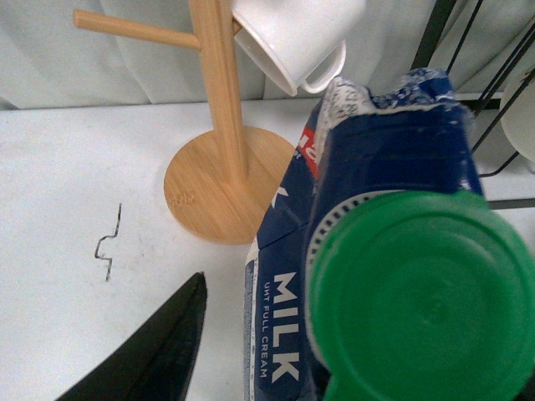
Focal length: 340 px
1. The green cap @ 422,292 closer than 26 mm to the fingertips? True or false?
False.
